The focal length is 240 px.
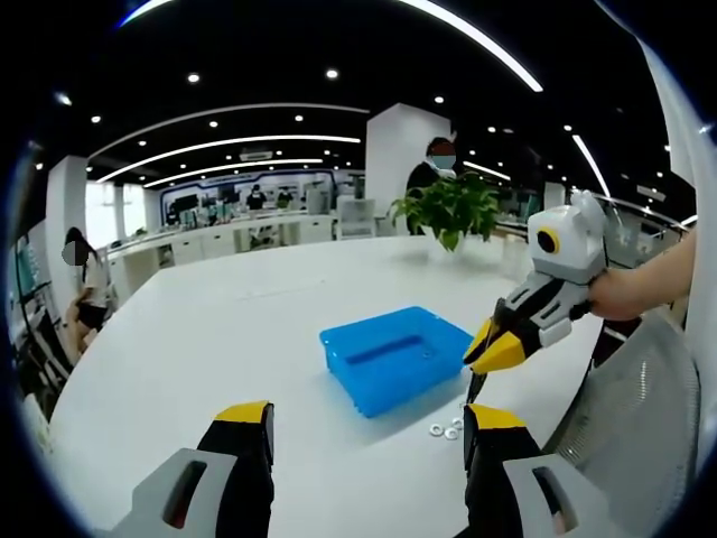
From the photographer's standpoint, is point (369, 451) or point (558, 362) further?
point (558, 362)

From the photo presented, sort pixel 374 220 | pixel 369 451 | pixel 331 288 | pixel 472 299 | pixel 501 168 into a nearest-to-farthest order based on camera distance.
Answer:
pixel 369 451 < pixel 472 299 < pixel 331 288 < pixel 374 220 < pixel 501 168

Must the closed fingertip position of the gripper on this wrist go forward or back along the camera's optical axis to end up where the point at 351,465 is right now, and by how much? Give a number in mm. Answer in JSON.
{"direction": "forward", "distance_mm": 58}

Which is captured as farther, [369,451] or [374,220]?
[374,220]

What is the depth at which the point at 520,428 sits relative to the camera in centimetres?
7.3

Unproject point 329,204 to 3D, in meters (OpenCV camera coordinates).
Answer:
(-0.635, -1.313, 3.355)

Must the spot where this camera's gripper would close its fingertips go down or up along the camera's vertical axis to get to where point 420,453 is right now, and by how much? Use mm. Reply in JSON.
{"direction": "down", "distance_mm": 97}

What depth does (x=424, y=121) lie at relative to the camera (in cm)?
273.3

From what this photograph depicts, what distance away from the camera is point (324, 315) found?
1.481 ft

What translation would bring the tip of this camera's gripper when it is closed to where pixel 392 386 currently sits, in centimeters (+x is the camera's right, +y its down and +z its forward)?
(1.7, 3.6, 10.9)

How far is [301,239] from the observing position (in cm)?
270.6

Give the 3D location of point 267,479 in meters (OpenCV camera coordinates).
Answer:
(-0.039, 0.070, 0.061)

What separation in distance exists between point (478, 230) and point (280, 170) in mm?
4894

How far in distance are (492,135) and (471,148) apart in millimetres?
586

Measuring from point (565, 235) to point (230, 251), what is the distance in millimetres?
2748

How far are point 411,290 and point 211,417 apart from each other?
1.614ft

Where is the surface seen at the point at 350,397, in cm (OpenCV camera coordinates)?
(-2.6, 12.4, 25.9)

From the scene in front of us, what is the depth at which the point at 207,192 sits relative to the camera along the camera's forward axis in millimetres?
3963

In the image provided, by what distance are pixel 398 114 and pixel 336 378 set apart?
350.3 centimetres

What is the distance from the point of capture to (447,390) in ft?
0.876

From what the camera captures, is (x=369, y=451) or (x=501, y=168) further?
(x=501, y=168)

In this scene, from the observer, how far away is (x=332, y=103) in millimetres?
2827

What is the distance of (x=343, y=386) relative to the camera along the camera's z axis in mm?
265

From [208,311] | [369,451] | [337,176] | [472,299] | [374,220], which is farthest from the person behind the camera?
[337,176]

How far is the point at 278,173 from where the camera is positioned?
169.55 inches

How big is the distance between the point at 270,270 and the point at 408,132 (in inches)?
120.28

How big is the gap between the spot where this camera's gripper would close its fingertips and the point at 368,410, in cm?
12.5
